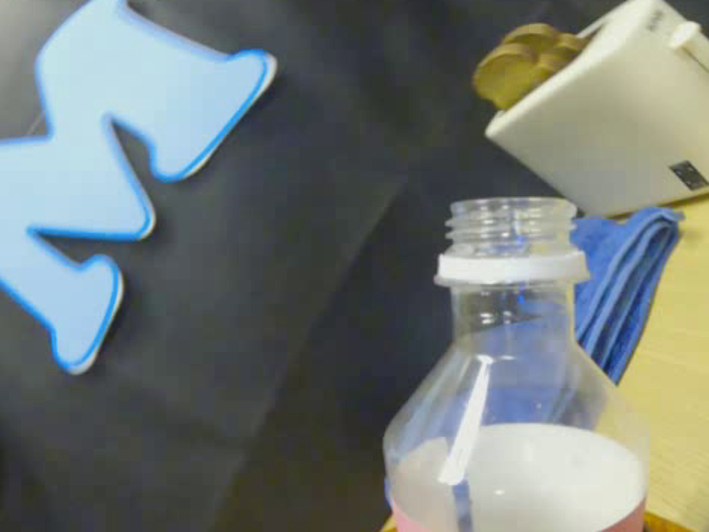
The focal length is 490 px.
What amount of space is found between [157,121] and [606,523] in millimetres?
551

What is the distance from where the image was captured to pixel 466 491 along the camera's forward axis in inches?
3.03

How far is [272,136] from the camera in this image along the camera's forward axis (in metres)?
0.497

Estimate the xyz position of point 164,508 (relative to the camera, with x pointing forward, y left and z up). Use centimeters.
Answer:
(49.7, 26.1, -31.4)

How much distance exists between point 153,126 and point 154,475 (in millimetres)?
436

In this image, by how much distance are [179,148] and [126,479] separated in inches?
16.80

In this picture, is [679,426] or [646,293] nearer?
[679,426]

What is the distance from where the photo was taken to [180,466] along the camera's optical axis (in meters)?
0.496

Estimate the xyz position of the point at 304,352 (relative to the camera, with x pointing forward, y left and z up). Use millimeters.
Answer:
(494, 54, -99)

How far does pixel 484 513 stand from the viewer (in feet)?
0.243

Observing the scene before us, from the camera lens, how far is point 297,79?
49.7cm

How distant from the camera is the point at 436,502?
79 millimetres

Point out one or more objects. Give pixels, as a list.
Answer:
- blue towel [619, 281]
- toaster [634, 111]
- water bottle [517, 470]

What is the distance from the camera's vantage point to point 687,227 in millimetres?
285

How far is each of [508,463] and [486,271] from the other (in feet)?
0.132

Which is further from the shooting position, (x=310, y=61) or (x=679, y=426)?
(x=310, y=61)

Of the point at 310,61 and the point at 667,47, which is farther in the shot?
the point at 310,61

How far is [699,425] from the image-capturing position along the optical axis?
177 mm
